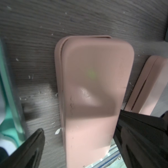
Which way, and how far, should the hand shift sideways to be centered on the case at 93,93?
1.0 cm right
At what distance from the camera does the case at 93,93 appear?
about 7.9 cm
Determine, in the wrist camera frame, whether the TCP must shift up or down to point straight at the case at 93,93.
up
